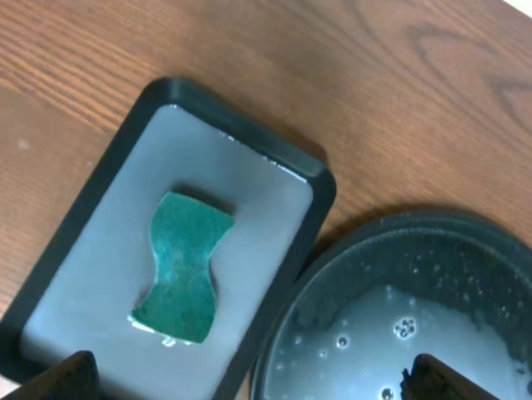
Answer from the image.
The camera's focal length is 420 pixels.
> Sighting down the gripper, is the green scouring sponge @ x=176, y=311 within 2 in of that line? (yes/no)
no
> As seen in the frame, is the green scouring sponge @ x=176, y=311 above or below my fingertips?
The green scouring sponge @ x=176, y=311 appears above the fingertips in the frame.
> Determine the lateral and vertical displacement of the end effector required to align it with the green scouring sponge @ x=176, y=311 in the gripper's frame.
The gripper should go 6.3 cm left and 13.9 cm down.
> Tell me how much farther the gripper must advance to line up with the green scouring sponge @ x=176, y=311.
About 20.5 cm along the axis.
